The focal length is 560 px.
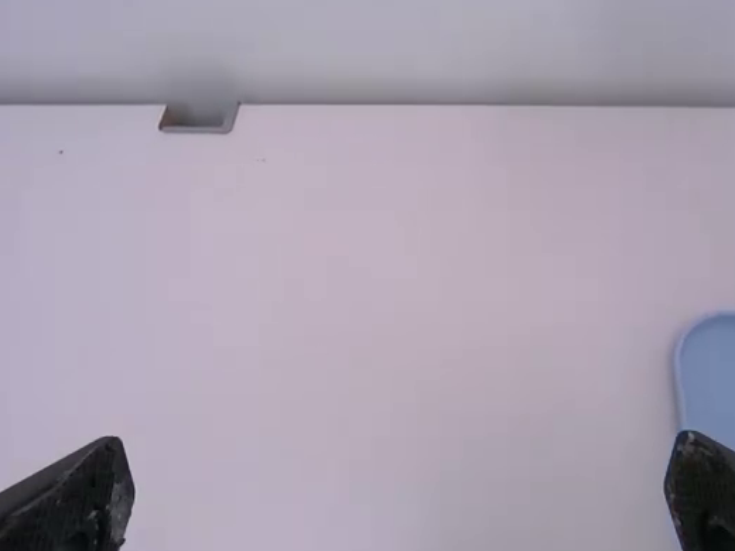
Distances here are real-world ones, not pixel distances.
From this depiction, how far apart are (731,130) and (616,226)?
0.411ft

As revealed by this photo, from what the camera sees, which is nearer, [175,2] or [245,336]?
[245,336]

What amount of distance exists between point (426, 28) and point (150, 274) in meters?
0.267

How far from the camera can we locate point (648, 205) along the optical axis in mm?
368

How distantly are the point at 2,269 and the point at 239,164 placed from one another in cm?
18.8

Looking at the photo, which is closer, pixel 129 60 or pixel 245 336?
pixel 245 336

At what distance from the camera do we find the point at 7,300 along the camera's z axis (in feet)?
1.327

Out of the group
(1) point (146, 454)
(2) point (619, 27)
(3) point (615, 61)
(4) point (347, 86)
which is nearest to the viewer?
(1) point (146, 454)

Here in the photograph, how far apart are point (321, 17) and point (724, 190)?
12.27 inches

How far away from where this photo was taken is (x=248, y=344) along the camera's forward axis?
363 millimetres

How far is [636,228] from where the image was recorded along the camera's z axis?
0.361 metres

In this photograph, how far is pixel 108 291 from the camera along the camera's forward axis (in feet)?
1.299

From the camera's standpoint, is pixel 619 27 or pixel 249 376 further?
pixel 619 27

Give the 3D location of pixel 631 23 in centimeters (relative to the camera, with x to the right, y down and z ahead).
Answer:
(18.5, -17.7, 37.3)

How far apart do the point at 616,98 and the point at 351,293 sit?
0.270 m

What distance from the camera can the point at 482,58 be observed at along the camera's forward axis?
41.8 centimetres

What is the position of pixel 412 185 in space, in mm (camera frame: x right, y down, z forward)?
(33, -66, 403)

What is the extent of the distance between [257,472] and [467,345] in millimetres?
144

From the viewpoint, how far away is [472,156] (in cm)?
40.8

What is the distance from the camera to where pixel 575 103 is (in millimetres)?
442

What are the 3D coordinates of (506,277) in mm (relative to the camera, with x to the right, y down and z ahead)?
(91, 1, 358)

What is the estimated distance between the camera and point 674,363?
1.025ft

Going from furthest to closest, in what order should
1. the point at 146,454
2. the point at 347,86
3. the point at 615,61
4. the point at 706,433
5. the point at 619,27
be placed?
1. the point at 347,86
2. the point at 615,61
3. the point at 619,27
4. the point at 146,454
5. the point at 706,433
